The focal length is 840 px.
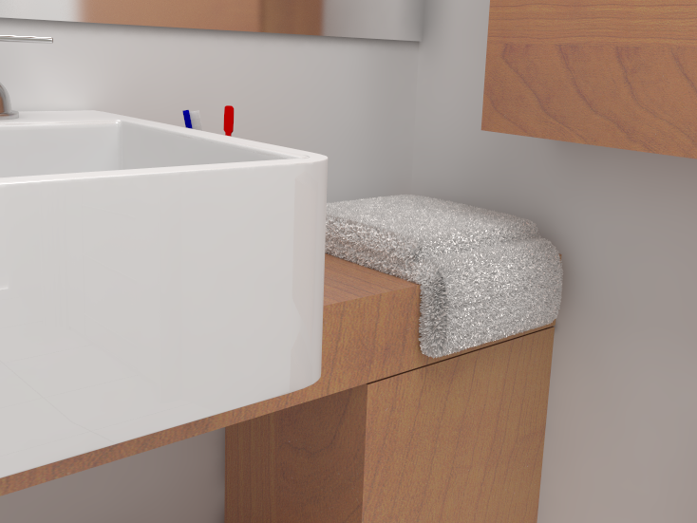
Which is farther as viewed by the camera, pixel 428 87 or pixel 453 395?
pixel 428 87

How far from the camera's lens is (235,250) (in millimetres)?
725

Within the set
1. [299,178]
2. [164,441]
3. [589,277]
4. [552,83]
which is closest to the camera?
[299,178]

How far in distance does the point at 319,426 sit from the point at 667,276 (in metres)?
0.56

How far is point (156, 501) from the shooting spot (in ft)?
4.58

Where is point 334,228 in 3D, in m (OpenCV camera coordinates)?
(-0.02, -0.05, 1.30)

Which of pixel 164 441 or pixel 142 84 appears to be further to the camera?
pixel 142 84

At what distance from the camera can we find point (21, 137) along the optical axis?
3.26ft

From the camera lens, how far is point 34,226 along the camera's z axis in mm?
609

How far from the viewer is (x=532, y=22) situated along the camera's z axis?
1156mm

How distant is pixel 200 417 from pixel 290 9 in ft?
2.66

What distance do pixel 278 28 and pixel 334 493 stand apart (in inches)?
28.3

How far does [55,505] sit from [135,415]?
682 millimetres

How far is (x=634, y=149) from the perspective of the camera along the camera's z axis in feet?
3.49

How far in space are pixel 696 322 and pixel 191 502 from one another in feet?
2.83

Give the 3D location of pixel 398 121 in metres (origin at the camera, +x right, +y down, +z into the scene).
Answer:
(0.09, -0.26, 1.56)

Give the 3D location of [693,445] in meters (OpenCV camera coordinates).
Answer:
(0.51, 0.27, 1.24)

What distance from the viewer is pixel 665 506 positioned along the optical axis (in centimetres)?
129

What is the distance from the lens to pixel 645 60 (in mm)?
1034

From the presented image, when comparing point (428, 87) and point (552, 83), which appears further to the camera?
point (428, 87)

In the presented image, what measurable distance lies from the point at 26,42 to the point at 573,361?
944 millimetres

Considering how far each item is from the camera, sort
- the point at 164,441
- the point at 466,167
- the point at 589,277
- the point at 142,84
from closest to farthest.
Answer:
the point at 164,441
the point at 142,84
the point at 589,277
the point at 466,167

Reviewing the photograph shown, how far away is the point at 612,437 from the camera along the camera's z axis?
1.35m
